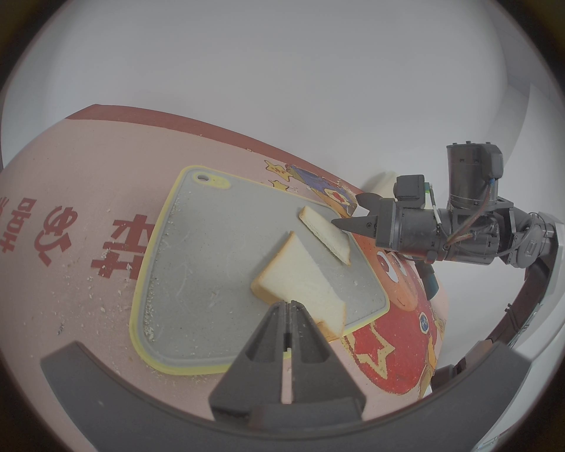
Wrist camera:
The point at (386, 159) farther than the point at (307, 251) by? Measure in millimeters. Answer: 384 millimetres.
Of the point at (335, 94) and the point at (174, 107), which sits deeper in the scene? Answer: The point at (335, 94).
If I'm looking through this camera, how far away is the point at (229, 161)? Measure in millimeters. Answer: 223 millimetres.
What's the z-distance of the point at (310, 87) from the camera? Measure in millimeters. Answer: 303 millimetres.
In this photo, does the point at (309, 109) lie less than 500 millimetres from the point the shot was taken from? Answer: Yes.
